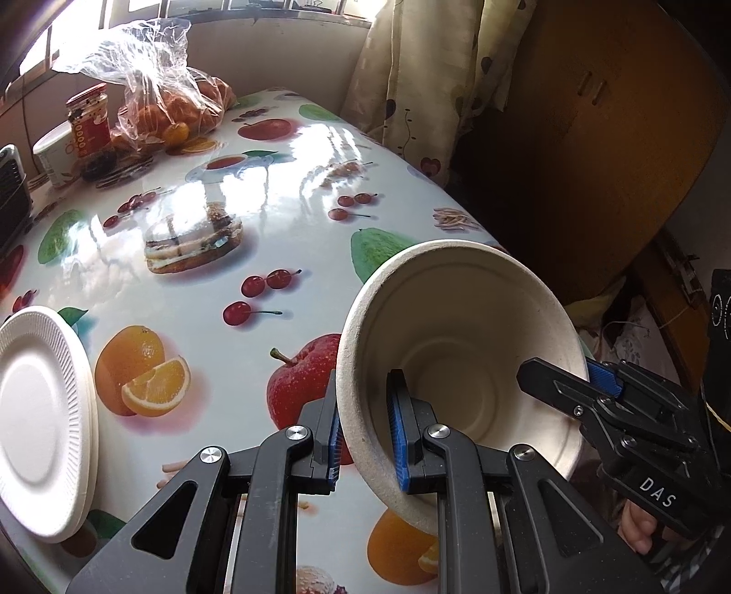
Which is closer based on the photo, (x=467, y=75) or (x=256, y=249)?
(x=256, y=249)

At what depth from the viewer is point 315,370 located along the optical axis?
17.3 cm

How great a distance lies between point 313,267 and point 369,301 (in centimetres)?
13.0

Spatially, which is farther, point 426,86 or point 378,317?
point 426,86

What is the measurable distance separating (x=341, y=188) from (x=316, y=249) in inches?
3.98

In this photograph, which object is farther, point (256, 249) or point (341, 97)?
point (341, 97)

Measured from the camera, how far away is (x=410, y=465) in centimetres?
6.9

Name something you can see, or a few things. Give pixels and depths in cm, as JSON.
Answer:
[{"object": "beige paper bowl", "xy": [462, 329], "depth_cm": 14.7}]

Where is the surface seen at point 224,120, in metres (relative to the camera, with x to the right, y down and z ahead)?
(-0.236, -0.314, 0.355)

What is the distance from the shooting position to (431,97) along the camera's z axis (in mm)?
420

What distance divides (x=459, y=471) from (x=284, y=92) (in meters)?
0.646

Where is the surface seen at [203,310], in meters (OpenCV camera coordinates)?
(-0.113, 0.003, 0.176)

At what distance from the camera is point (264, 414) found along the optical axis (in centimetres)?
15.0

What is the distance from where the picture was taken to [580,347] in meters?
0.117

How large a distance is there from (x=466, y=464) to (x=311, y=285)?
6.74 inches

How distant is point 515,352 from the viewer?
0.466 ft

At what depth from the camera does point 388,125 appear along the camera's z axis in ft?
1.534

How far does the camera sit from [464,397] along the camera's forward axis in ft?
0.485
